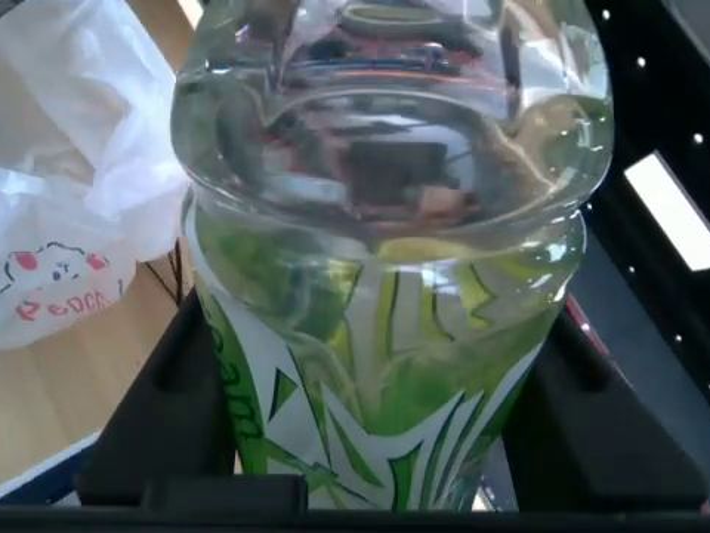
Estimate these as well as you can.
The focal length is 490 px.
The image puts the surface at 157,292 at a depth of 447 mm.
Comparing how far the surface at 49,455 and the surface at 93,86 are from the camera, the nearer is the surface at 49,455.
The camera is separated from the surface at 122,68 by 357 mm.
From where the picture was taken, the surface at 74,123 is about 375 mm away.
The camera sees the surface at 11,51 at a depth of 343 mm.
The surface at 18,370 appears at a camera distance of 244 mm.
Taking depth into account, the surface at 49,455 and the surface at 157,292 are 227 mm apart.
A straight line from the surface at 122,68 to the surface at 93,86 would be 29 mm long.
